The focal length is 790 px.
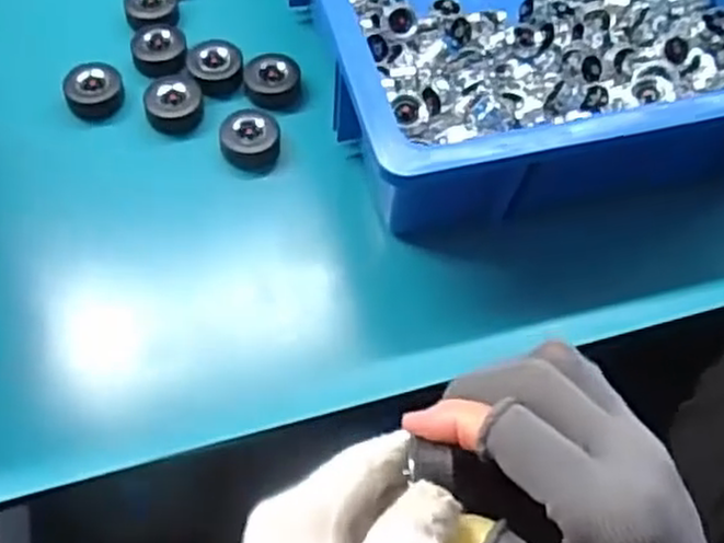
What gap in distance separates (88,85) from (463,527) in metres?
0.355

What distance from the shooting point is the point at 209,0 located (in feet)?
1.825

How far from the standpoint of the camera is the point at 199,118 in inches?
19.85

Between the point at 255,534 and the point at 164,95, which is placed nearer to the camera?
the point at 255,534

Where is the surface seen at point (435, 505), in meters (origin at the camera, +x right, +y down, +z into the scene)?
(0.027, 0.087, 0.304)

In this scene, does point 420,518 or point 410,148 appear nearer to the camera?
point 420,518

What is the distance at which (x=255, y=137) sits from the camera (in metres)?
0.487

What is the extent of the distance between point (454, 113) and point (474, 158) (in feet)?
0.194

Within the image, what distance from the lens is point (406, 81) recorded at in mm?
457

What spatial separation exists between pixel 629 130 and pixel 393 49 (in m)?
0.157

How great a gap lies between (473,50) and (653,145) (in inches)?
5.11

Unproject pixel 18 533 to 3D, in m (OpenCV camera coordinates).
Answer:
(-0.387, 0.295, 0.870)

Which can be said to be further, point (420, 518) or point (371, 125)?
point (371, 125)

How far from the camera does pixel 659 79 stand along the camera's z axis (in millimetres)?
458

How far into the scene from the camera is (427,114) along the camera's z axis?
442 millimetres

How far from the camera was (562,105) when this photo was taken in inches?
17.84

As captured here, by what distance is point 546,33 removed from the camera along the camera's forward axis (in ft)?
1.760

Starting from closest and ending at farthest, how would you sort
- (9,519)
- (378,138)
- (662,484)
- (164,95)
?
(662,484) < (378,138) < (164,95) < (9,519)

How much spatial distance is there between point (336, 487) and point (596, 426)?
0.343 feet

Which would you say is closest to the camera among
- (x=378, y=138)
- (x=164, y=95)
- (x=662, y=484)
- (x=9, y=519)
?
(x=662, y=484)

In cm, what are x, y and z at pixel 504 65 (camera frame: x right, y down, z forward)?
(8.8, -13.0, 50.3)

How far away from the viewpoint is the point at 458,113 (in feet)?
1.460

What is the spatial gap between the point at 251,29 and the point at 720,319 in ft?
1.140
